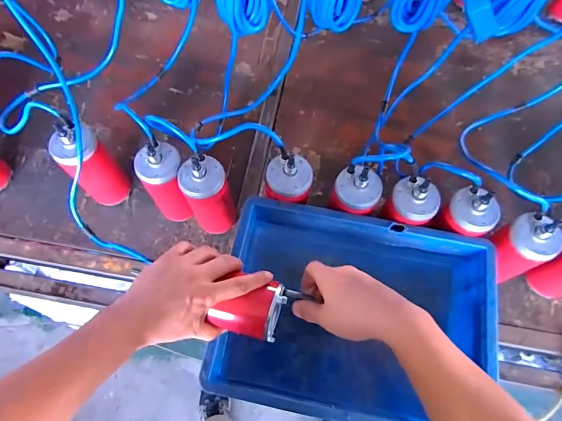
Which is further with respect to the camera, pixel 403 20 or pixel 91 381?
pixel 403 20

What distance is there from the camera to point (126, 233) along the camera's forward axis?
2.338 ft

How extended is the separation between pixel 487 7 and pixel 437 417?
34.9 cm

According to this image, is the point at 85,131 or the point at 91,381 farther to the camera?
the point at 85,131

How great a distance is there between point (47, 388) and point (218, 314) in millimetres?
194

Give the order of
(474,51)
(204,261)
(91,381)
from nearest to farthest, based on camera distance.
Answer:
(91,381), (204,261), (474,51)

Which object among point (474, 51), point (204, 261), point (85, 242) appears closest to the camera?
point (204, 261)

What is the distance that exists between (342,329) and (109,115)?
2.270 feet

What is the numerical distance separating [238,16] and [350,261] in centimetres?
42.2

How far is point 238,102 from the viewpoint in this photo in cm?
86.7

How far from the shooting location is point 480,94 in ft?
2.838

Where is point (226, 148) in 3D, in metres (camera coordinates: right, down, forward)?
(-0.117, -0.133, 0.794)

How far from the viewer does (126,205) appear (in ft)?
2.425

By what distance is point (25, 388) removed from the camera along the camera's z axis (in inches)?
13.12

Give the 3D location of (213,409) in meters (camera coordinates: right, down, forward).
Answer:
(-0.230, 0.678, 1.212)

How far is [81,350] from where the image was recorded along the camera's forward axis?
0.362 metres

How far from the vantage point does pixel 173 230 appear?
2.365 feet

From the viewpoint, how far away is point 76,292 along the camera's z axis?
67.6 centimetres

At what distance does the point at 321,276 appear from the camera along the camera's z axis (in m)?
0.436

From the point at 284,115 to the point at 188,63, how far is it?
0.251m

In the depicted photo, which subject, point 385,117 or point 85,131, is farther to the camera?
point 385,117

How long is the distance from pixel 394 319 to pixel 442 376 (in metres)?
0.065

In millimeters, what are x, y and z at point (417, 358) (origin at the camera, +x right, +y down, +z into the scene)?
(133, 144, 348)
